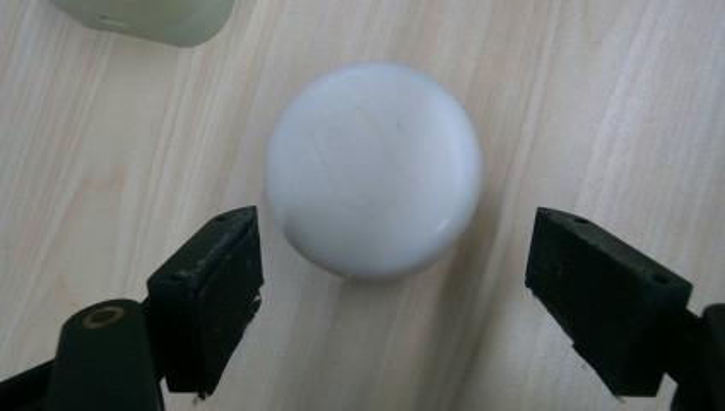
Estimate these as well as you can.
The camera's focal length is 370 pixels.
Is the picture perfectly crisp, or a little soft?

A little soft

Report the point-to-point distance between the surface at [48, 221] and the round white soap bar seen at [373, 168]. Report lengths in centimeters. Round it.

That's roughly 16 centimeters.

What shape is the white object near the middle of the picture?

Round, like a thick disc

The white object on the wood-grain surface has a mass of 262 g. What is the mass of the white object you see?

262 g

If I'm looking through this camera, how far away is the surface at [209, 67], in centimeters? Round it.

Close to 16 centimeters.

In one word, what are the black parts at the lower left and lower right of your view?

Gripper

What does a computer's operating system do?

It manages the computer's hardware and lets other programs run.

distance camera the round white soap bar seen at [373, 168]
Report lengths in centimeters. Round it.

10 centimeters from the camera.

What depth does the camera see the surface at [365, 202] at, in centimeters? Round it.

Roughly 10 centimeters.

